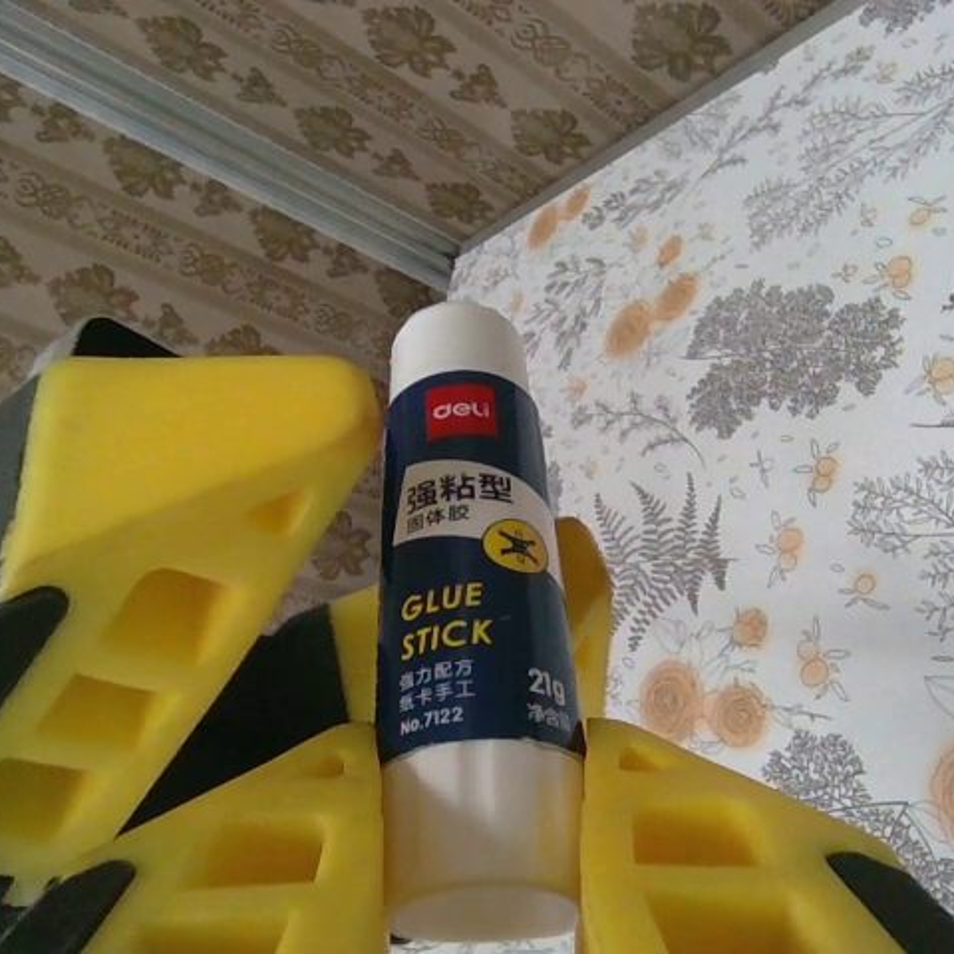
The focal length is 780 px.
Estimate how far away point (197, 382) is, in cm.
8.4
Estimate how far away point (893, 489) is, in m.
0.321
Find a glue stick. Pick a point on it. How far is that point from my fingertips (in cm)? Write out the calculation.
Where the fingertips would meet: at (478, 772), depth: about 9.3 cm
Glue stick: at (477, 720), depth: about 8.1 cm
Forward = object depth - fingertip depth = 8.1 - 9.3 = -1.2 cm
Right of the fingertips: about 0.0 cm
Down from the fingertips: about -1.0 cm
Straight-line distance = sqrt(forward^2 + right^2 + down^2) = sqrt((-1.2)^2 + 0.0^2 + (-1.0)^2) = 1.6 cm
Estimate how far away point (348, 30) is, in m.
0.580
